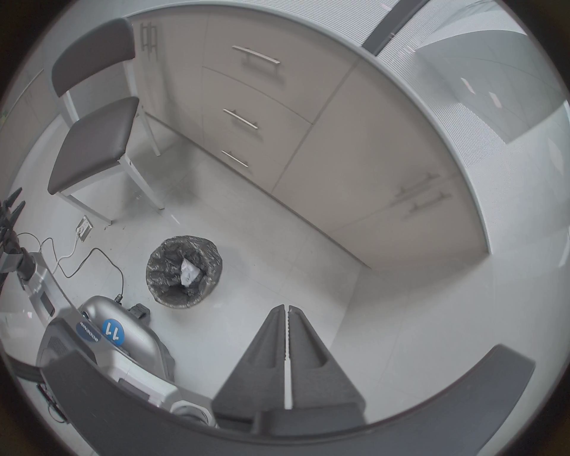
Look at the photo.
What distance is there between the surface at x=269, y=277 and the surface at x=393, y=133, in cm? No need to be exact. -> Roughly 78 cm.
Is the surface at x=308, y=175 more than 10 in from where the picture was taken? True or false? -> true
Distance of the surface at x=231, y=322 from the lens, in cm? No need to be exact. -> The surface at x=231, y=322 sits about 66 cm away.
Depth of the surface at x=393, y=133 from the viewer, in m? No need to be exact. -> The surface at x=393, y=133 sits about 0.30 m away.
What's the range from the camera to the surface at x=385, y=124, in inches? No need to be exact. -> The depth is 11 in.
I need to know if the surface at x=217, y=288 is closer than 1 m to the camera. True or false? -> true
